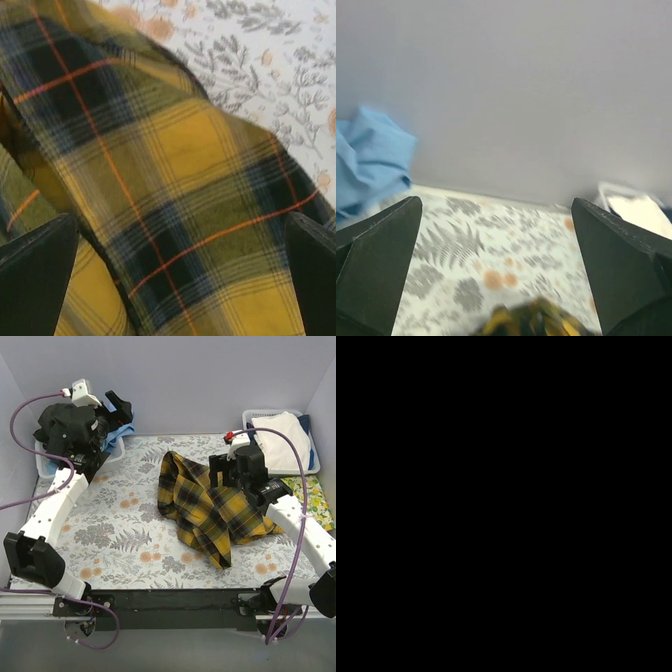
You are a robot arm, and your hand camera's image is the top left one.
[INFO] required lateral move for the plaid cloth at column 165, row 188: left
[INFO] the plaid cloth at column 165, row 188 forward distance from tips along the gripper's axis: 0.069 metres
